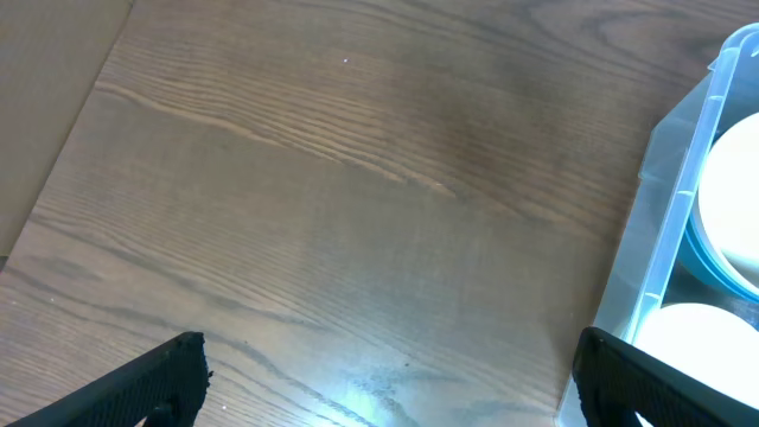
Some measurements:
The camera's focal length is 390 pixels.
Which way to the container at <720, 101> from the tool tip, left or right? Right
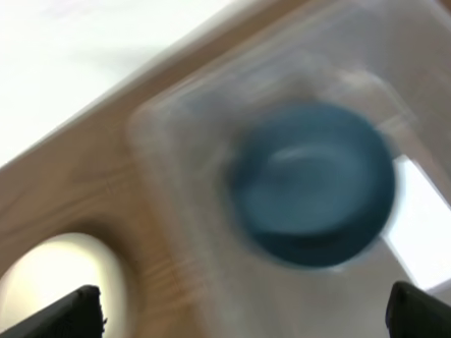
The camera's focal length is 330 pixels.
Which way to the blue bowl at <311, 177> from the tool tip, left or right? Right
